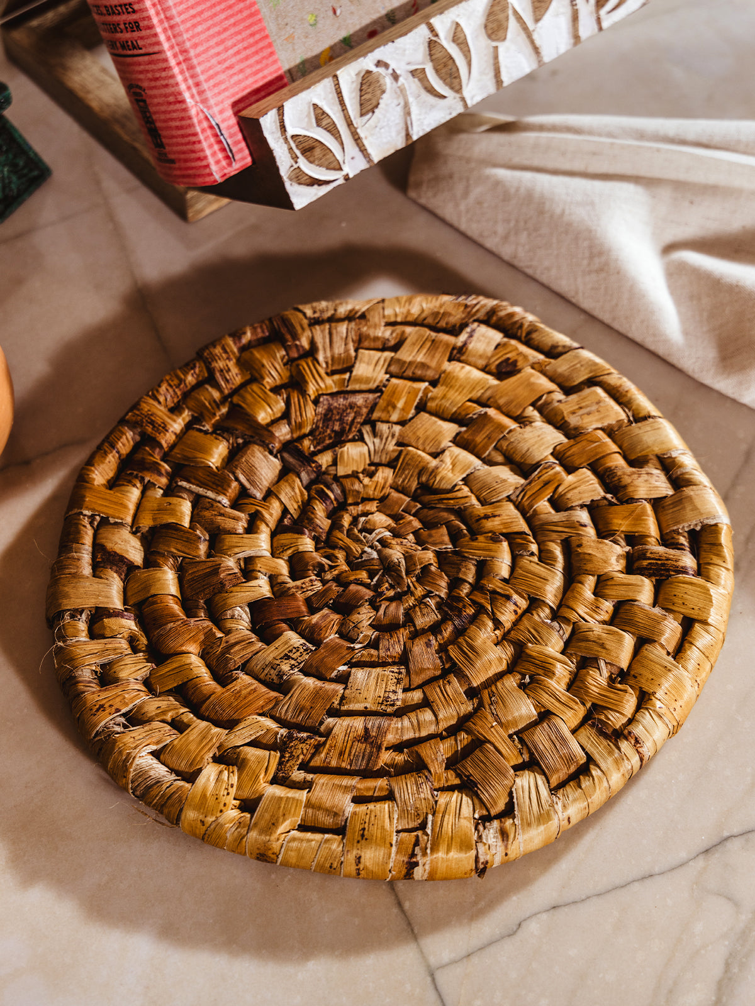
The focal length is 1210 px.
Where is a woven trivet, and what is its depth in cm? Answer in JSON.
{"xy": [390, 588], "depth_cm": 53.5}
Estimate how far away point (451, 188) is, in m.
0.708
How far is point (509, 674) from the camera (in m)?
0.501
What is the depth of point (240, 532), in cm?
54.9
